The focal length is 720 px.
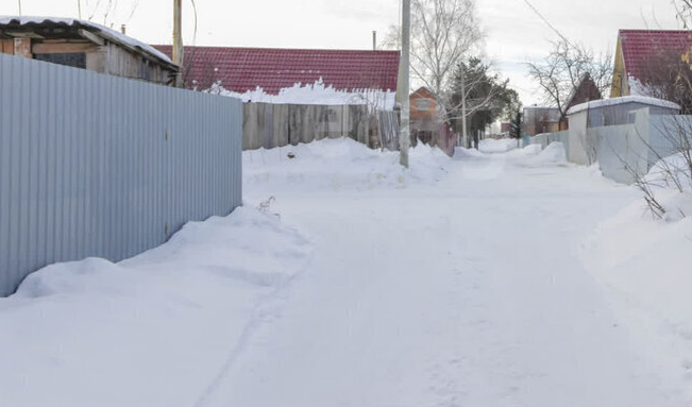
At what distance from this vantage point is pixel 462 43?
38.4 meters

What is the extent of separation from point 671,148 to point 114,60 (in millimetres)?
12090

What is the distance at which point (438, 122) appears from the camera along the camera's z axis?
37.3m

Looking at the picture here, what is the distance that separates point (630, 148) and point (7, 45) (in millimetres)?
14255

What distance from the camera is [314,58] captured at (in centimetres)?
3084

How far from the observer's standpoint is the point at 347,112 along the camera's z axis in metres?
19.9

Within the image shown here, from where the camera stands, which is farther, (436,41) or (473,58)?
(473,58)

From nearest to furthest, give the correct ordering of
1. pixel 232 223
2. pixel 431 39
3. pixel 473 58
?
pixel 232 223 < pixel 431 39 < pixel 473 58

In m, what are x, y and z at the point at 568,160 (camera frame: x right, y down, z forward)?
(10.18, -1.94, 32.02)

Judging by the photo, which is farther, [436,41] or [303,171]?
[436,41]

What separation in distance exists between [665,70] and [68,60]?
76.4 ft

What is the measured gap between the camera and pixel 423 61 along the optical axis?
38.3m

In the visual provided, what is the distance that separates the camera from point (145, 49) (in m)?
12.2

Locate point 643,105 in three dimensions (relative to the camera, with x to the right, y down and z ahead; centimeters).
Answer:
(1028, -337, 2378)

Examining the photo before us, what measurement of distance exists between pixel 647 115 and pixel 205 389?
14763 millimetres

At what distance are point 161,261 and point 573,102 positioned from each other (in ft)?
137

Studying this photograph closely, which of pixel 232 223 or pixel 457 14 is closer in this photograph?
pixel 232 223

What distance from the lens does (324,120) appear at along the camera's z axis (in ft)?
64.6

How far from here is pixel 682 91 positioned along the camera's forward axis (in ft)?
74.5

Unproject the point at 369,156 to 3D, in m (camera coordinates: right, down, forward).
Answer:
(0.63, -1.23, 18.85)

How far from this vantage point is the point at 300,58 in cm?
3112

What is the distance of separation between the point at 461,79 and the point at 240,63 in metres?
17.2

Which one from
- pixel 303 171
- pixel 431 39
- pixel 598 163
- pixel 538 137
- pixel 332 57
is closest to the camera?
pixel 303 171
